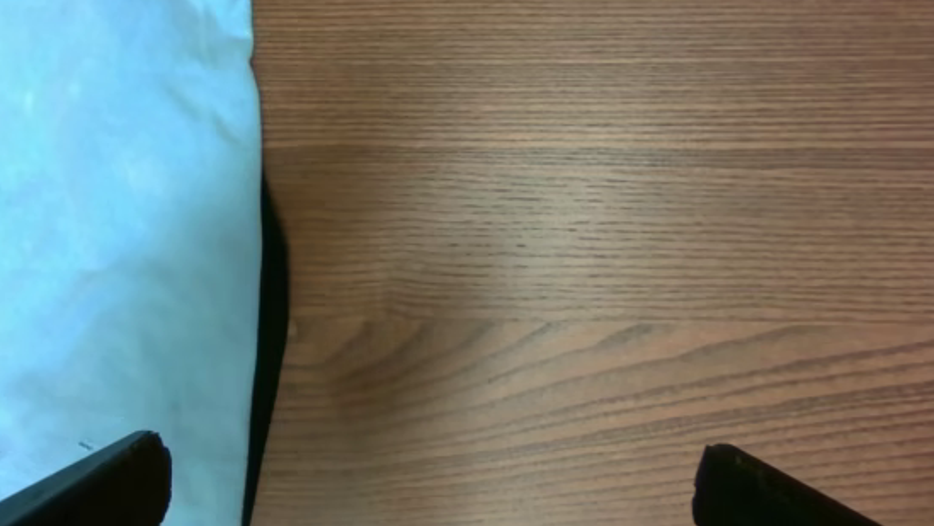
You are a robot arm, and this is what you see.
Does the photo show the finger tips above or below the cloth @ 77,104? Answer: below
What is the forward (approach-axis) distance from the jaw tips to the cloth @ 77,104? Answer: 18.8 centimetres
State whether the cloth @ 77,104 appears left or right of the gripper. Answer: left
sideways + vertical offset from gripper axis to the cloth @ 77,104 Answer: 16.4 centimetres to the left, 2.9 centimetres up
